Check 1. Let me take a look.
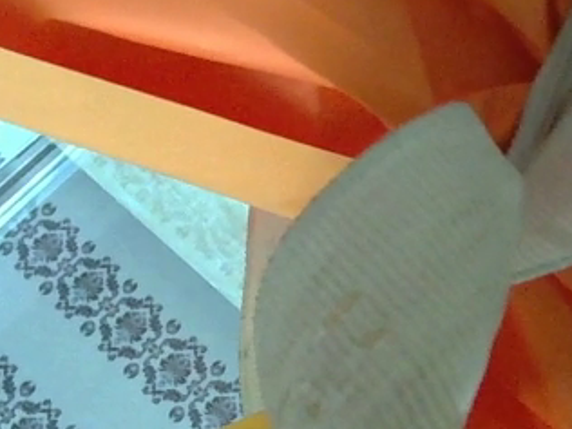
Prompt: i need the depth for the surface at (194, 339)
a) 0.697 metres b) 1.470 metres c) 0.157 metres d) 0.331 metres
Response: a

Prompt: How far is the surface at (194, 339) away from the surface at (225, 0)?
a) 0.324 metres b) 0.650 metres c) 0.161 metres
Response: b

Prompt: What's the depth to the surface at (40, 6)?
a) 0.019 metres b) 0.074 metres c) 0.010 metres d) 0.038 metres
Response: b

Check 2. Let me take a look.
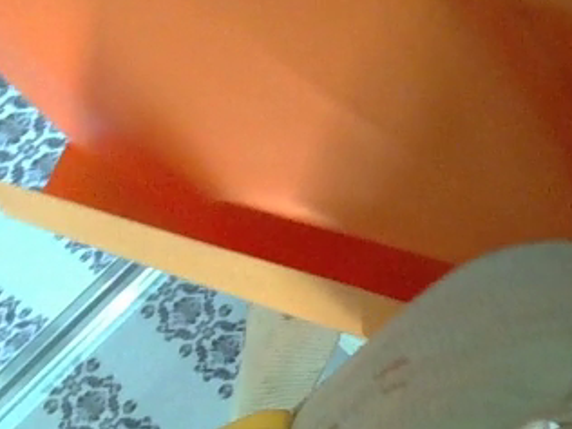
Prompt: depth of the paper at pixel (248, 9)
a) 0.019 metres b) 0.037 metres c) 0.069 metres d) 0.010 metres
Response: c

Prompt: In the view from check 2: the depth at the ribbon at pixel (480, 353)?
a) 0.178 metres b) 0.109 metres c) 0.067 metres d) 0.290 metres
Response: c

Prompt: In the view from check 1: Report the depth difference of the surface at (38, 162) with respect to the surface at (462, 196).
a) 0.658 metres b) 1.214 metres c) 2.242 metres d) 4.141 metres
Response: a

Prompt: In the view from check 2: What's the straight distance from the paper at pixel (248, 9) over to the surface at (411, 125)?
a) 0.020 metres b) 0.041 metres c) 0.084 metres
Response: a

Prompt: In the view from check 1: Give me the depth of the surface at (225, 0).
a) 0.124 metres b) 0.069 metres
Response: b

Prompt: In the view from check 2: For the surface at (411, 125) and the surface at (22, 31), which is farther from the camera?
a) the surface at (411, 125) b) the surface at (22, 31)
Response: b

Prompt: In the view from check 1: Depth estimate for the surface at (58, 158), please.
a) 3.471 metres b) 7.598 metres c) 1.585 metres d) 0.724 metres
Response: d

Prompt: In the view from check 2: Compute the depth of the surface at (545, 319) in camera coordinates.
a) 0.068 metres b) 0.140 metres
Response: a

